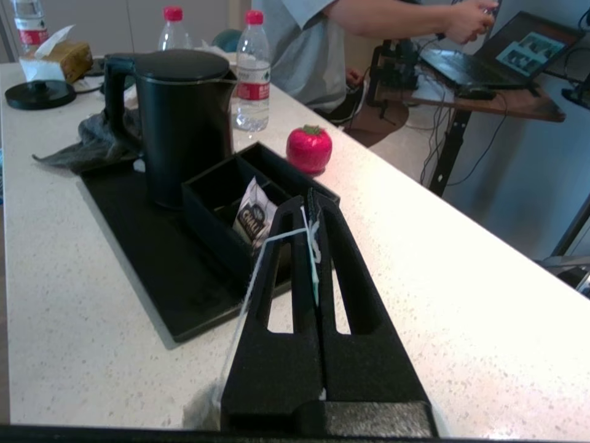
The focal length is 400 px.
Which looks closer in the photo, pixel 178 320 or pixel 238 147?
pixel 178 320

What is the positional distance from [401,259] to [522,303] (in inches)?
5.60

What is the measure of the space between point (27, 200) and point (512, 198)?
165.5cm

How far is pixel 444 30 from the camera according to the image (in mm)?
971

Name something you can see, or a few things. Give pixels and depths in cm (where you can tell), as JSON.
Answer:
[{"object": "kettle", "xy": [180, 116], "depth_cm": 47.6}, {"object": "string", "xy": [247, 290]}, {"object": "black tray", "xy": [137, 246], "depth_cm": 48.8}]

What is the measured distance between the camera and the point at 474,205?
1.780m

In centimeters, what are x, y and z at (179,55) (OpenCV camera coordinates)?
(-15.5, -22.0, 51.8)

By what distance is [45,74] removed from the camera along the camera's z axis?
2.798ft

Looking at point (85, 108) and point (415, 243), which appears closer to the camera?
point (415, 243)

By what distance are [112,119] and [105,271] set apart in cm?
23.4

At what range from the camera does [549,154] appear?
1.468m

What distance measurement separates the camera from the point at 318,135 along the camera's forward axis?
25.13 inches

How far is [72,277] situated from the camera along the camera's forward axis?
1.453 ft

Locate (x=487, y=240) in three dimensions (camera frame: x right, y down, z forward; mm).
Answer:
(263, 26, 557)

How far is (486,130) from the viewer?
5.409ft

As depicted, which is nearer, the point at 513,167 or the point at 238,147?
the point at 238,147

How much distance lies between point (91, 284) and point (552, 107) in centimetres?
124.0

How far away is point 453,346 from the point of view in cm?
41.1
